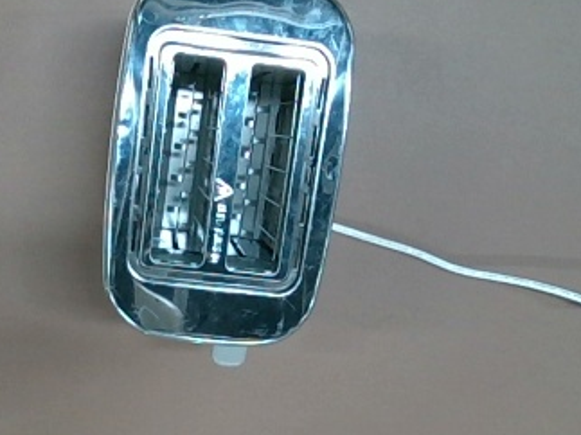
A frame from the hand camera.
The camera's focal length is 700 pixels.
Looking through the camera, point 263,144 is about 53 centimetres away.
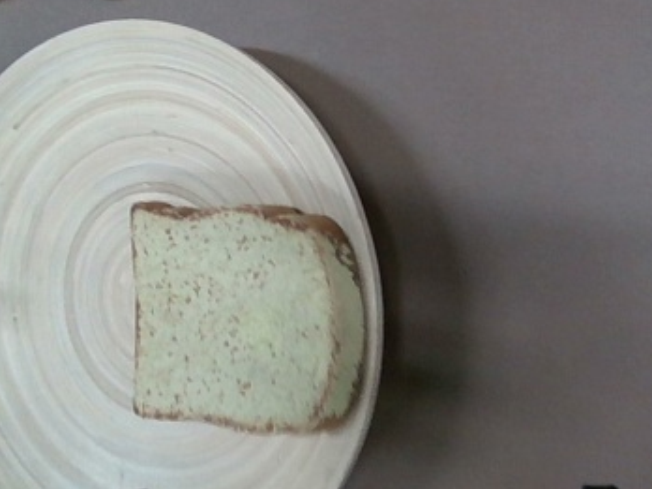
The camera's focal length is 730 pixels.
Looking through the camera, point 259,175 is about 38 centimetres away.
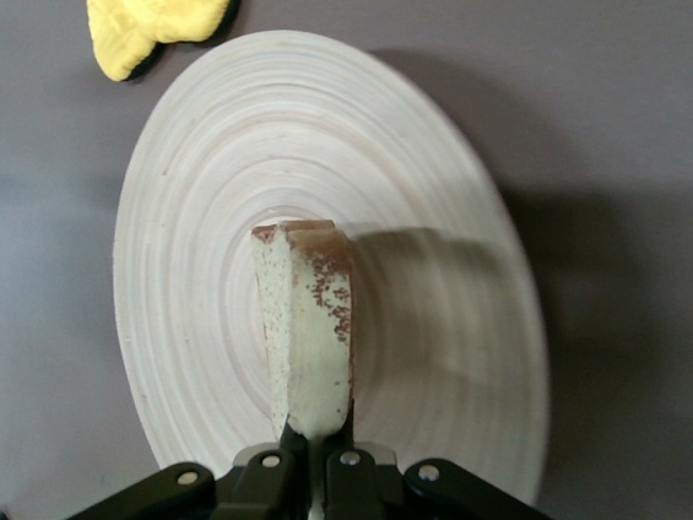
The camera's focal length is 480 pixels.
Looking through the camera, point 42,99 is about 49 centimetres away.
